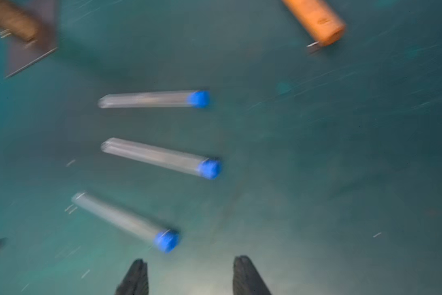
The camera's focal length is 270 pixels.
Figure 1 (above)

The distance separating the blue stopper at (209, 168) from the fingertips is 7.6 inches.
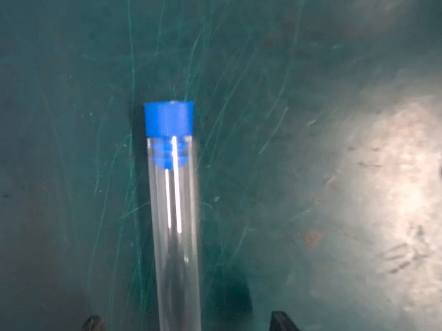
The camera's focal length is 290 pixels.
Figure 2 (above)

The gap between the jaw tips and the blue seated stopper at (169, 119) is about 2.4 inches.
